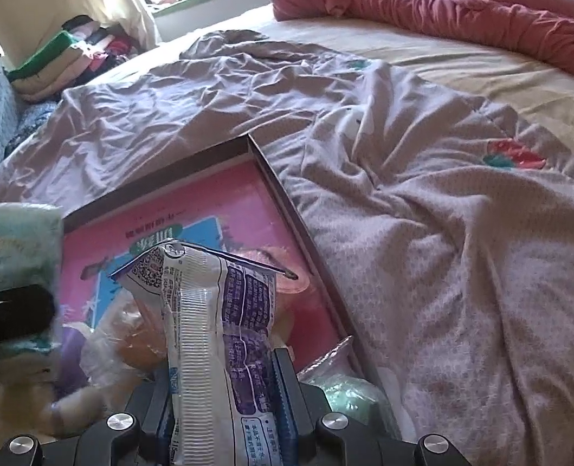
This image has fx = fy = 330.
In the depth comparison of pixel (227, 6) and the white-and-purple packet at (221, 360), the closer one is the white-and-purple packet at (221, 360).
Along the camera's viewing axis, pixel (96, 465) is 4.9 cm out.
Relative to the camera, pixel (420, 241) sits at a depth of 19.4 cm.
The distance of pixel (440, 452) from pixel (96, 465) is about 8.0 cm.
